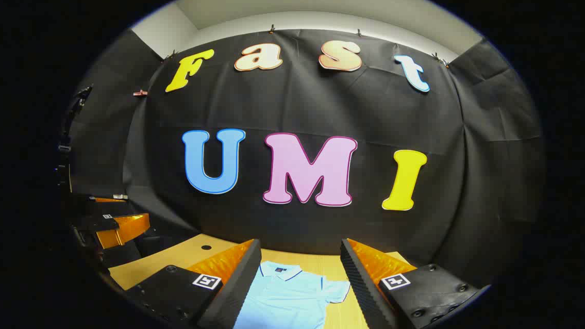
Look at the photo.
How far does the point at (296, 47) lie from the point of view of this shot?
60.9 cm.
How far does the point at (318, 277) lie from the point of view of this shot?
48.7 cm.
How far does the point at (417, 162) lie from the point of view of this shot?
57.2 cm.
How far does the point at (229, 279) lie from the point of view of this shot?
6.9 cm.
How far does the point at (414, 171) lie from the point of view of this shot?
57.8 cm.
